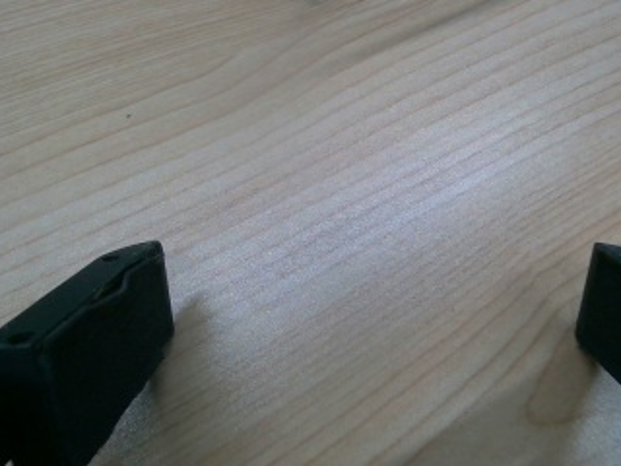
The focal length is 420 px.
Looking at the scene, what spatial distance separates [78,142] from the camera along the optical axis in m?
0.124

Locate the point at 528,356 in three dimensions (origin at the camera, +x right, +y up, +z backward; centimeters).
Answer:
(4.9, -2.8, -9.2)

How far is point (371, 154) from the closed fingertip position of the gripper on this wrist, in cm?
3.0

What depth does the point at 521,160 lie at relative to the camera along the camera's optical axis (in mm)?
116

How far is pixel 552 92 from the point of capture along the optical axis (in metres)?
0.126

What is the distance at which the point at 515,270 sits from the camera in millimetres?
101

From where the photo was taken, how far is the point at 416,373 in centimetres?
9.2

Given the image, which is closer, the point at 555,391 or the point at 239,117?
the point at 555,391

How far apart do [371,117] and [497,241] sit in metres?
0.051

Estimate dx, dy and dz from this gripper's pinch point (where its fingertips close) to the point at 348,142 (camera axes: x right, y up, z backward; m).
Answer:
(-0.004, 0.033, -0.008)

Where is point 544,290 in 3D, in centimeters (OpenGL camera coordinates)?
(5.7, -1.4, -9.9)

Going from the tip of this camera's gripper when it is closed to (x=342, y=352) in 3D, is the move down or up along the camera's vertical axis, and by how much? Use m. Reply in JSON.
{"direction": "down", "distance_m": 0.019}

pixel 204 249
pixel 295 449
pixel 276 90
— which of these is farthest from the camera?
pixel 276 90

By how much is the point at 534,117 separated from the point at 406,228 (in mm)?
55

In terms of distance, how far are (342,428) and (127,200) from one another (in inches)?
3.12

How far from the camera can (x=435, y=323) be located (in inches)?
3.81

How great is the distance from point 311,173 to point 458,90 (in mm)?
55

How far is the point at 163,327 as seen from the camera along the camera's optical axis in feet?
0.295

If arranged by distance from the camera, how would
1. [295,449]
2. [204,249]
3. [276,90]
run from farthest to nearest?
[276,90], [204,249], [295,449]

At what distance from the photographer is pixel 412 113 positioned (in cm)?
12.4

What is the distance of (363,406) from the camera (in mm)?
90

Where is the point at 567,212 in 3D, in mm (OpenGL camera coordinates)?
(68, 5, -108)

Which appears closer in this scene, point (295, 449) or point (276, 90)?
point (295, 449)

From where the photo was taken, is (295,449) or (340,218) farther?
(340,218)

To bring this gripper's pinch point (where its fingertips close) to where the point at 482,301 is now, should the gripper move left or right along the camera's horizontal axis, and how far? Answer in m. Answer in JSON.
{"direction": "right", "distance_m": 0.026}

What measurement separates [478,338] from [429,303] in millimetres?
13
